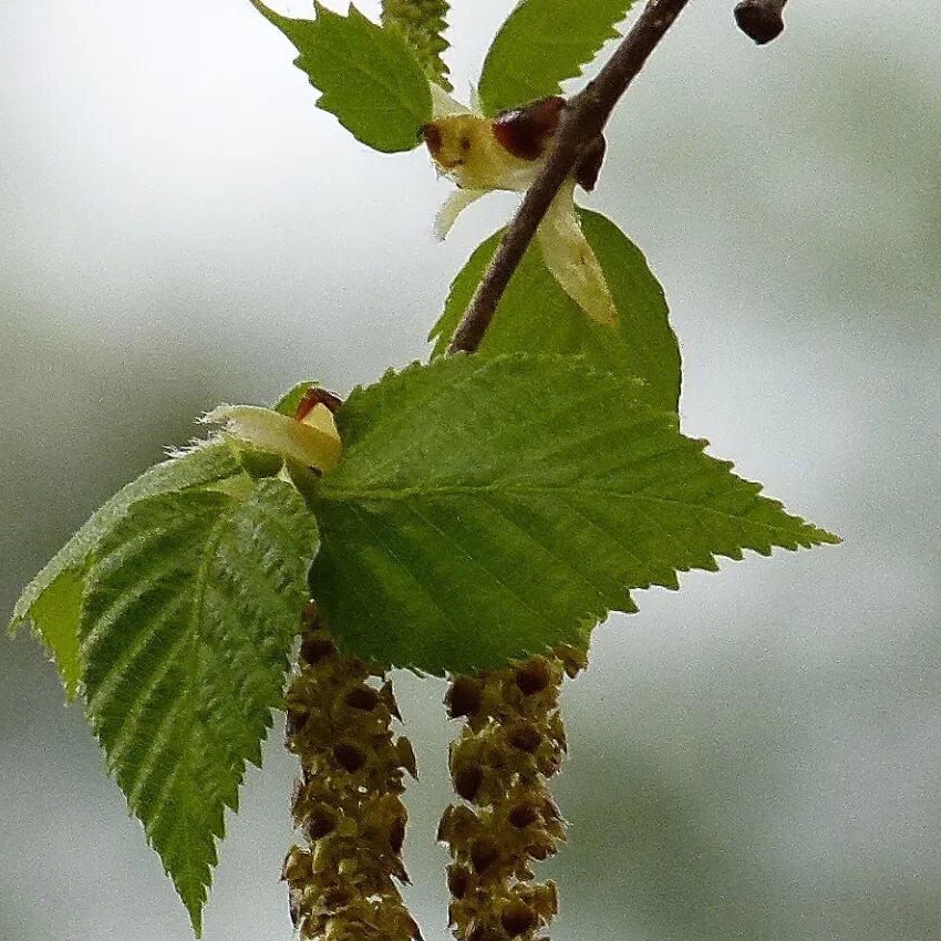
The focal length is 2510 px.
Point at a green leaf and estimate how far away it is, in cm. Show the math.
Position in the image: (517, 510)
Edge pixels: (321, 534), (828, 534)
Size in the image = 828 − 321 = 507 px
True size ≈ 3.7 cm
Distance = focal length × true size ÷ size in the image = 2510 × 3.7 ÷ 507 = 18.3 cm
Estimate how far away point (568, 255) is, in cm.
20.5
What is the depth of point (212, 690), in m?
0.183
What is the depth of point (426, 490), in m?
0.185
